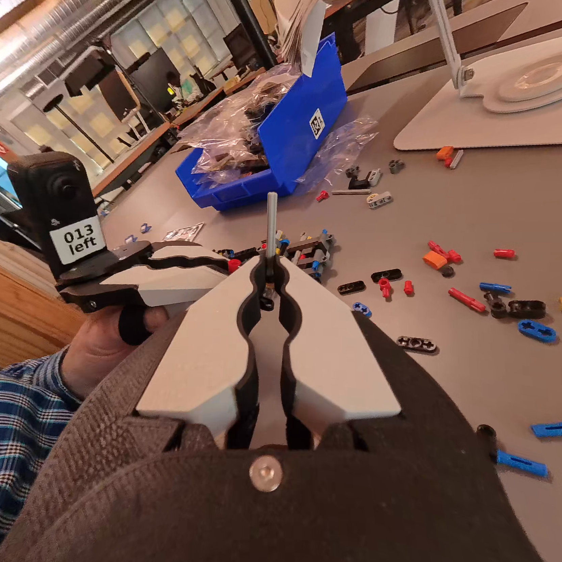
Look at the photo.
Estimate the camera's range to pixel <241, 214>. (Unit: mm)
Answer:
roughly 468mm
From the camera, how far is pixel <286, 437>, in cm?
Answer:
roughly 19cm
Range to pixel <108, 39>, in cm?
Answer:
roughly 489cm
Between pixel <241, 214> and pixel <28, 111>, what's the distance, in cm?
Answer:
roughly 661cm
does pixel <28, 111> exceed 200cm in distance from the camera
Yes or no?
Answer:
yes
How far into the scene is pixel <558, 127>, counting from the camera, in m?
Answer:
roughly 0.23m
